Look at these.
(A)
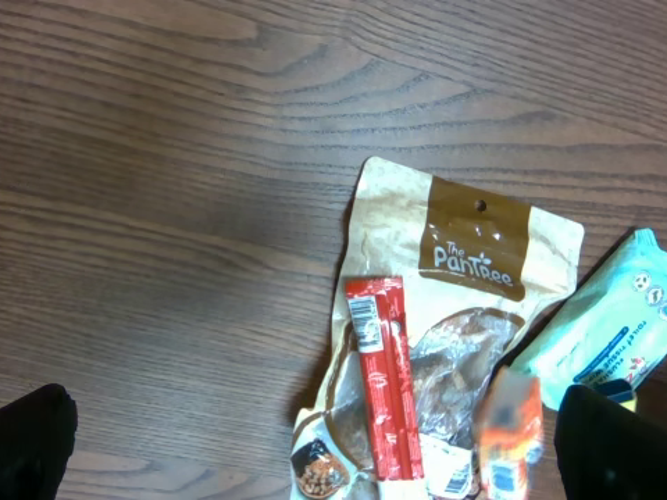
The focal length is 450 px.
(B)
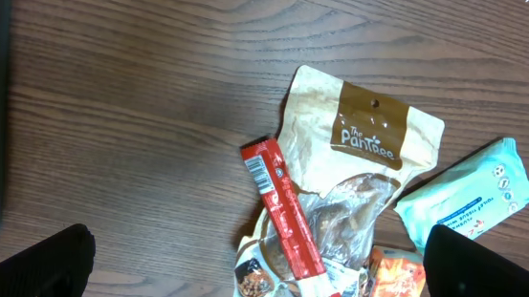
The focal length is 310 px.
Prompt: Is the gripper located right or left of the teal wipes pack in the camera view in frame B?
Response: left

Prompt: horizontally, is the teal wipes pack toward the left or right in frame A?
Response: right

